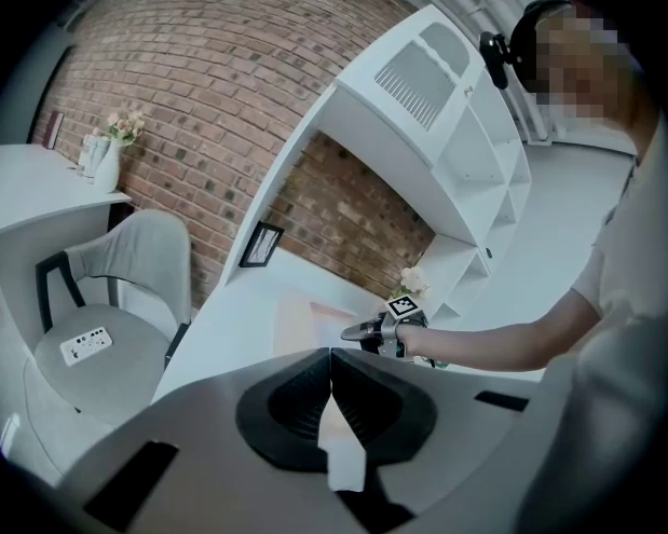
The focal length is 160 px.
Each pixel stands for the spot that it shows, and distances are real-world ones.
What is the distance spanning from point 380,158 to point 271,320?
551 mm

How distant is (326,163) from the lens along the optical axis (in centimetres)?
56.8

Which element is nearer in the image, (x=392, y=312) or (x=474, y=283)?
(x=392, y=312)

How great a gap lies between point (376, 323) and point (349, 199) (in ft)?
1.66

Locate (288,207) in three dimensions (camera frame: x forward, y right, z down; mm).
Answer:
(598, -175, -230)

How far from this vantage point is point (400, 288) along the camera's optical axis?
65.3 centimetres

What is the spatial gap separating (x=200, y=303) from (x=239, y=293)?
0.51 meters

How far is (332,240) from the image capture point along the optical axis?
2.286 feet

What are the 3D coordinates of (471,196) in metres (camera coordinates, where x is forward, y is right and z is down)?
(0.602, 0.641, -0.330)

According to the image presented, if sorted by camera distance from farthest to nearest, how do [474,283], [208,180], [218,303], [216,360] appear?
1. [474,283]
2. [208,180]
3. [218,303]
4. [216,360]

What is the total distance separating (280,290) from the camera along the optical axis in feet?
1.61

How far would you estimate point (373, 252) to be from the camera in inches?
30.56

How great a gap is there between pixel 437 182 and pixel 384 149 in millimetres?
172

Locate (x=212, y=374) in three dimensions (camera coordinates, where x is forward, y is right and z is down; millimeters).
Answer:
(170, -169, 150)

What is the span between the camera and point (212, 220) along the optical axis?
535mm

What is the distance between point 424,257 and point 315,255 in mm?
525

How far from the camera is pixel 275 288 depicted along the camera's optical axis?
1.587ft

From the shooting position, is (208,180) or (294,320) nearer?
(294,320)

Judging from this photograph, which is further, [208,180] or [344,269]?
[344,269]

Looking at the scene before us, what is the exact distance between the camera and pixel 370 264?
0.80 m

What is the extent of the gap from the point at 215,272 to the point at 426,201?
0.89 meters

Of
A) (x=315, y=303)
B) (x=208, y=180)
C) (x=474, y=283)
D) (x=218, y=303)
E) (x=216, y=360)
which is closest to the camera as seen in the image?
(x=216, y=360)

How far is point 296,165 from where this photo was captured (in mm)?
545
